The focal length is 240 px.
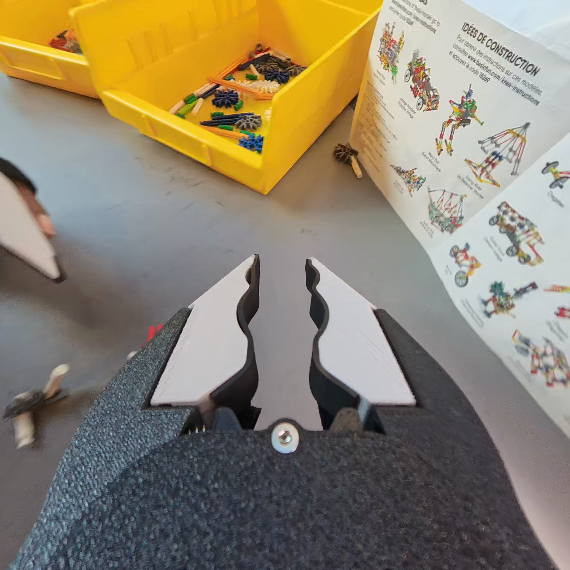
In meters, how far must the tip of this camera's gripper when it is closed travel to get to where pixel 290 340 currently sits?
0.075

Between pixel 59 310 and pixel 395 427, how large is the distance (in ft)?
0.836

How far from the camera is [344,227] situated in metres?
0.253

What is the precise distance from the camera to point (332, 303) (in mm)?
98

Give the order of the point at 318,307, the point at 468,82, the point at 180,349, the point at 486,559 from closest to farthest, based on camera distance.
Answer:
the point at 486,559, the point at 180,349, the point at 318,307, the point at 468,82

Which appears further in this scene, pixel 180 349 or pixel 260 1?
pixel 260 1

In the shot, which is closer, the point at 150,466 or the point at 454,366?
the point at 150,466

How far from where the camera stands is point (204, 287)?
0.214 m

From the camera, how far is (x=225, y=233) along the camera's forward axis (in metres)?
0.241

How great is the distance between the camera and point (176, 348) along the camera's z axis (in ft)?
0.255

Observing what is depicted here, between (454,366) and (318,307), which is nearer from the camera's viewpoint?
(318,307)

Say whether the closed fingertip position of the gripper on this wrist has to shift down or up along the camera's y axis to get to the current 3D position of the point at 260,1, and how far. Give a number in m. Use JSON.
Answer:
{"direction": "up", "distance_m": 0.402}

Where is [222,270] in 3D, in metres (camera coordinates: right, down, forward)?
(-0.058, -0.013, 0.222)

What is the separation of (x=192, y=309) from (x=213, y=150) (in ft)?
0.631

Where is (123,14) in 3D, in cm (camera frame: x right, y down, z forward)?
(-15.8, -26.4, 23.3)

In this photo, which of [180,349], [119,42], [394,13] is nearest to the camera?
[180,349]

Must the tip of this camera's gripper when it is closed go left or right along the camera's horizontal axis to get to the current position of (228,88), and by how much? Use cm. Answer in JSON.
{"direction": "left", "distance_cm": 7.9}

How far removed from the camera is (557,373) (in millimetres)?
166

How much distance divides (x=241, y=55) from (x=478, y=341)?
498 millimetres

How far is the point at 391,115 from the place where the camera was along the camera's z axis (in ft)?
0.739

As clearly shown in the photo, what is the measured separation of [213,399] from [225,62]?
468 millimetres

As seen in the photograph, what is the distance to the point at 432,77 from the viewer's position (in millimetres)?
180

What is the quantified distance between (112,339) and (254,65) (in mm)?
434

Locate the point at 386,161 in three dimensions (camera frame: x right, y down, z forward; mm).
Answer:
(107, -130, 252)

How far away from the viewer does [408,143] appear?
0.220 meters

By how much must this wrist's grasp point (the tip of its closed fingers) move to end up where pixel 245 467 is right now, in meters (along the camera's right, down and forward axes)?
(-0.008, 0.051, -0.105)

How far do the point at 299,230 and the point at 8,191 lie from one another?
204 millimetres
